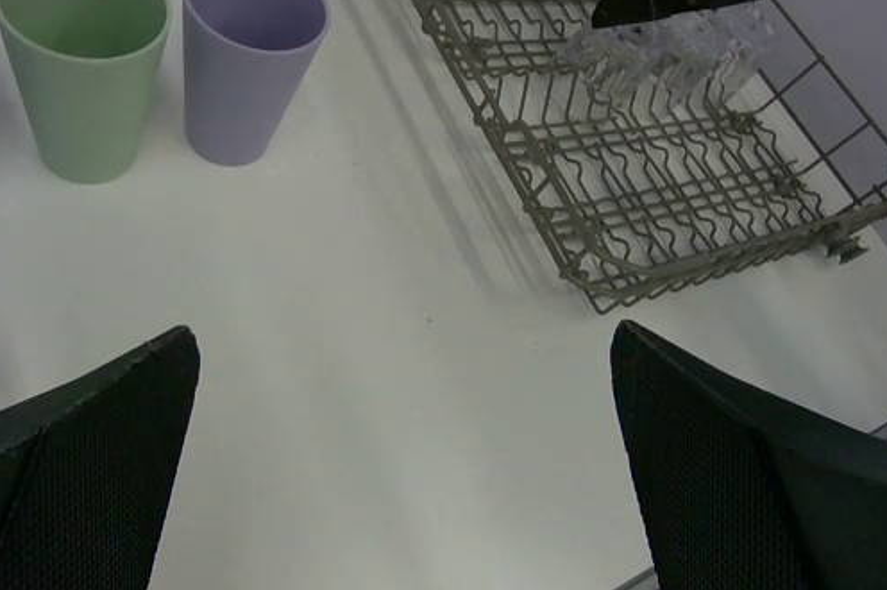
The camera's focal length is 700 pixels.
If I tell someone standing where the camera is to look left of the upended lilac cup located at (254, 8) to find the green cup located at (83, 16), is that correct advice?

Yes

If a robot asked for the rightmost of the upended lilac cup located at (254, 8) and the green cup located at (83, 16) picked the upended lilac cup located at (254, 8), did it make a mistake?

No

